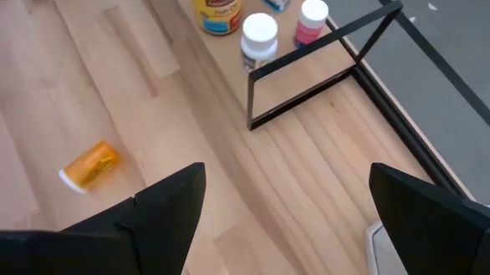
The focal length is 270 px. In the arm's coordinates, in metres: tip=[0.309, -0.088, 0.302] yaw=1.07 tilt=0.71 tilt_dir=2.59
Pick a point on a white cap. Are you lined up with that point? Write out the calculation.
White cap: at (261, 28)
Going straight down, the gripper lands at: (263, 212)
Gap right in the picture ≈ -0.009 m
Gap up in the picture ≈ 0.213 m
Picture right, in the arm's axes = (cos(yaw), sin(yaw)) = (cos(1.07), sin(1.07)) = (0.480, 0.877)
Picture up, in the arm's axes = (-sin(yaw), cos(yaw)) = (-0.877, 0.480)
Move = gap right * picture right + gap up * picture up = -0.009 * (0.480, 0.877) + 0.213 * (-0.877, 0.480) = (-0.191, 0.094) m
Goal = tip + move = (0.309, -0.088) + (-0.191, 0.094) = (0.118, 0.006) m
Distance to move = sqrt((-0.191)^2 + 0.094^2) = 0.213 m
Lined up (within 0.02 m)? 0.213 >= 0.02, so no
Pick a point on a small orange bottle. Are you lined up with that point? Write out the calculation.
Small orange bottle: at (97, 161)
Going straight down, the gripper lands at: (263, 212)
Gap right in the picture ≈ -0.236 m
Gap up in the picture ≈ 0.064 m
Picture right, in the arm's axes = (cos(yaw), sin(yaw)) = (cos(1.07), sin(1.07)) = (0.480, 0.877)
Picture up, in the arm's axes = (-sin(yaw), cos(yaw)) = (-0.877, 0.480)
Move = gap right * picture right + gap up * picture up = -0.236 * (0.480, 0.877) + 0.064 * (-0.877, 0.480) = (-0.169, -0.176) m
Goal = tip + move = (0.309, -0.088) + (-0.169, -0.176) = (0.140, -0.264) m
Distance to move = sqrt((-0.169)^2 + (-0.176)^2) = 0.244 m
Lined up (within 0.02 m)? 0.244 >= 0.02, so no
